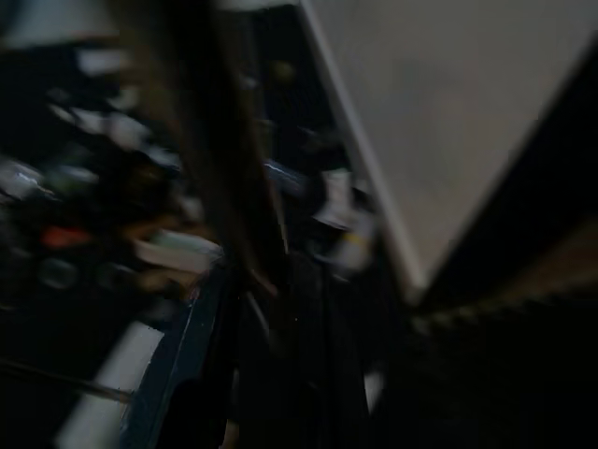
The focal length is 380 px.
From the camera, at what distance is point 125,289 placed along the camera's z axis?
830mm

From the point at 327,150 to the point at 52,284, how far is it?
72.8 centimetres

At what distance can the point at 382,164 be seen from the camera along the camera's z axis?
803 millimetres

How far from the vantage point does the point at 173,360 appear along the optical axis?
0.068 m

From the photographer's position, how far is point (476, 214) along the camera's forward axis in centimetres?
48.1

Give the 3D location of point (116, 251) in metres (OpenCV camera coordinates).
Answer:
(-0.425, 0.073, 0.881)

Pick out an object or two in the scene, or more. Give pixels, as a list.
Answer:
- stick (216, 159)

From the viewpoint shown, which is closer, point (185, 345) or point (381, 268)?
point (185, 345)

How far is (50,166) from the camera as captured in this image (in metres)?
1.034

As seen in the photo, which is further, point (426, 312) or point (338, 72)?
point (338, 72)

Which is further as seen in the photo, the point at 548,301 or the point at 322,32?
the point at 322,32

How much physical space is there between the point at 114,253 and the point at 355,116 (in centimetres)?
66.2

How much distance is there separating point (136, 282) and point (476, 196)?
0.708m

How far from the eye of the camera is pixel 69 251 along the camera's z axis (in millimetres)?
890

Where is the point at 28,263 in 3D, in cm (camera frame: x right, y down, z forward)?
(-63.1, 10.1, 88.2)

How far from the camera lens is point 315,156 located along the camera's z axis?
3.238 ft

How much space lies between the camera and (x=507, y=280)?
2.308 feet

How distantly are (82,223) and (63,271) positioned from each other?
0.120 meters
